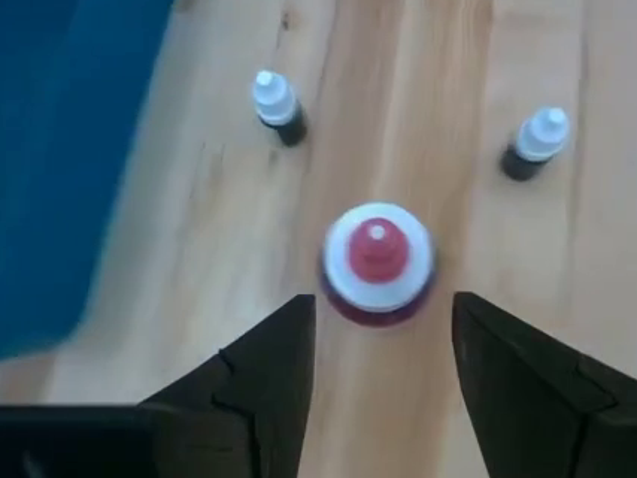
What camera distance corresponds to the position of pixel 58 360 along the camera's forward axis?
0.23 m

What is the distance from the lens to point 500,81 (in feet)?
0.75

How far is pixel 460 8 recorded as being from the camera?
24.0 centimetres

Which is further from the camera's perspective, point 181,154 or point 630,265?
point 181,154

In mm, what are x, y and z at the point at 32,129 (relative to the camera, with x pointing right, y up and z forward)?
(-148, 57, 256)

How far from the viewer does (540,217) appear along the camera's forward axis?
0.21 metres

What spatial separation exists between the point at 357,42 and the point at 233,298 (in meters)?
0.14

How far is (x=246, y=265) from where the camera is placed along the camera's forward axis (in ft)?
0.74

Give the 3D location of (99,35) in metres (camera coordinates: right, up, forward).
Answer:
(-0.086, 0.081, 0.194)

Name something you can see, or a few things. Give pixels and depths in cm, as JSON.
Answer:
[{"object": "red-topped bottle", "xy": [378, 257], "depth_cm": 11.8}]

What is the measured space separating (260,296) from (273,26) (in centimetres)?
14.0

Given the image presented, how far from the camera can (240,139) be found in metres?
0.24

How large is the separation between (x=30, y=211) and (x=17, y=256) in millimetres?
16

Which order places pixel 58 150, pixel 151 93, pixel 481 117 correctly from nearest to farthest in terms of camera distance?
1. pixel 58 150
2. pixel 481 117
3. pixel 151 93

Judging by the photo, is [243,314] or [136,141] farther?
[136,141]

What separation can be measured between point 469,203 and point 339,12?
120mm

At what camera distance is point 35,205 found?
176mm

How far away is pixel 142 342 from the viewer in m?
0.22
